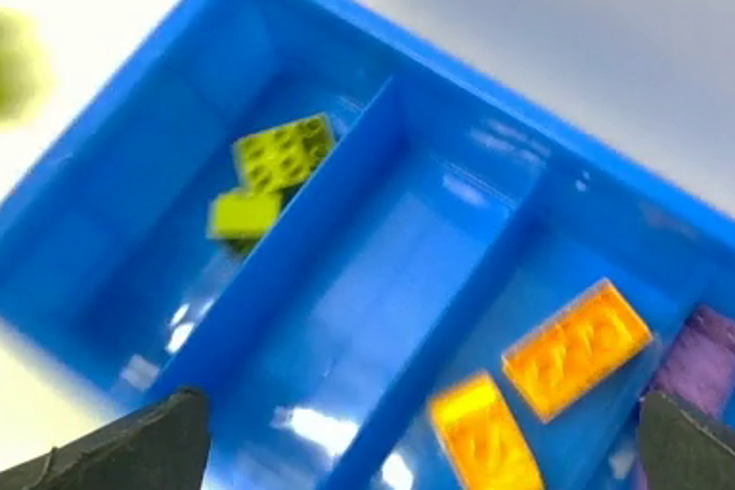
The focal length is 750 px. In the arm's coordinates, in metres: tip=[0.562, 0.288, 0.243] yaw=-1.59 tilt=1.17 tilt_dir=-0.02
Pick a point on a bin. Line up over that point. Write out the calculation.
Bin: pixel (397, 299)
Spot straight below the gripper: (446, 485)
Error right in the image ≈ -0.025 m
Error up in the image ≈ 0.092 m
Image right, in the arm's axes = (cos(yaw), sin(yaw)) = (cos(-1.59), sin(-1.59)) = (-0.019, -1.000)
Image up, in the arm's axes = (-sin(yaw), cos(yaw)) = (1.000, -0.019)
Move = error right × image right + error up × image up = -0.025 × (-0.019, -1.000) + 0.092 × (1.000, -0.019) = (0.092, 0.023) m
Goal = tip + move = (0.562, 0.288) + (0.092, 0.023) = (0.654, 0.311) m
Distance to move = √(0.092² + 0.023²) = 0.095 m
Lined up before the move (within 0.02 m)? 0.095 ≥ 0.02, so no
